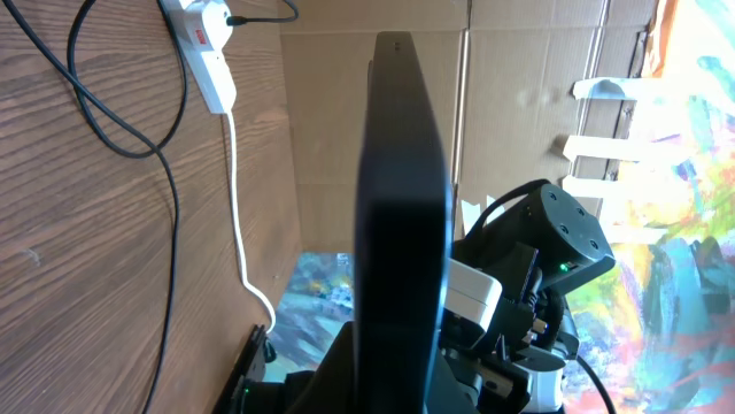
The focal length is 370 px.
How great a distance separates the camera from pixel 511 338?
0.170 metres

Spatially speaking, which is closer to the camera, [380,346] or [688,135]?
[380,346]

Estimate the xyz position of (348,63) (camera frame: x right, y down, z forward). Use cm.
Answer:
(-4.7, -33.8, 87.8)

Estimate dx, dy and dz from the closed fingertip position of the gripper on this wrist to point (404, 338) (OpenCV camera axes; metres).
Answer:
(0.006, -0.014, -0.040)

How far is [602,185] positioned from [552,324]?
2.744 ft

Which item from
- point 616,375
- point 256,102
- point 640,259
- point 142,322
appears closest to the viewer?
point 142,322

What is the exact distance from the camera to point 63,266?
0.296 m

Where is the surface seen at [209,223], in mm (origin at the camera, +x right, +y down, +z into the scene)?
(-228, 23, 535)

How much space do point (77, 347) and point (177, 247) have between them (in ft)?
0.522

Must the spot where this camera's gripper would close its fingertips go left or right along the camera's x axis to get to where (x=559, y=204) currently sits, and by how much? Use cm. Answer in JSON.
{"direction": "right", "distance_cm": 12.9}

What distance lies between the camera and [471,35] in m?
0.835

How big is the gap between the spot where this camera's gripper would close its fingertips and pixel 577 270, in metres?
0.185

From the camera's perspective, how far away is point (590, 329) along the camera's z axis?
44.15 inches

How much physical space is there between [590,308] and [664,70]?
0.663 m

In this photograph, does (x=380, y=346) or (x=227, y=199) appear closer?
(x=380, y=346)

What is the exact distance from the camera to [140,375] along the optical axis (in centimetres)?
38.6

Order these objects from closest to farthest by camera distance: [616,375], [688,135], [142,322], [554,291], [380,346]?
[380,346]
[554,291]
[142,322]
[688,135]
[616,375]

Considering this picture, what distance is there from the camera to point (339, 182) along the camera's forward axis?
99.4cm

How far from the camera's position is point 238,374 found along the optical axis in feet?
1.983

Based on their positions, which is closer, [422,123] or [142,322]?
[422,123]

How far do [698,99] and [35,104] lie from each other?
1167 millimetres

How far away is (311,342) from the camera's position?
3.970ft

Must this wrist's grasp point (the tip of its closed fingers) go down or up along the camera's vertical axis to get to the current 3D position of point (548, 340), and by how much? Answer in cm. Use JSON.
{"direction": "down", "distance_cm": 6.4}

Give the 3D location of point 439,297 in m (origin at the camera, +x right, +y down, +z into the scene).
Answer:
(0.010, 0.013, 0.053)

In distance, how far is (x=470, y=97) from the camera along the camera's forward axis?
88.6 cm

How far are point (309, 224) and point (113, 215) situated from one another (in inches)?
27.79

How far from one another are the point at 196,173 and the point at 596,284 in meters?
1.086
